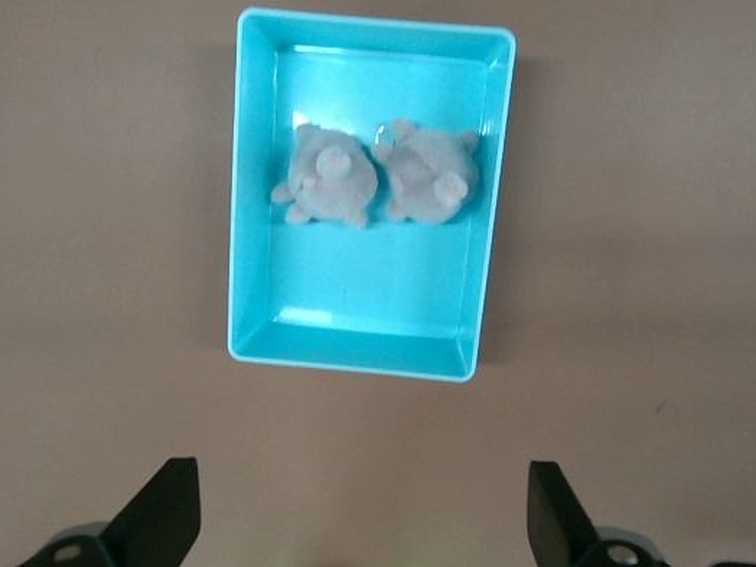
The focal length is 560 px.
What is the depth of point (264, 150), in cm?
57.7
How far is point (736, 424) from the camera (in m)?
0.654
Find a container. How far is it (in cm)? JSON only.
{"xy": [258, 217], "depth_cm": 57.9}
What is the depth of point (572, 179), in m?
0.598
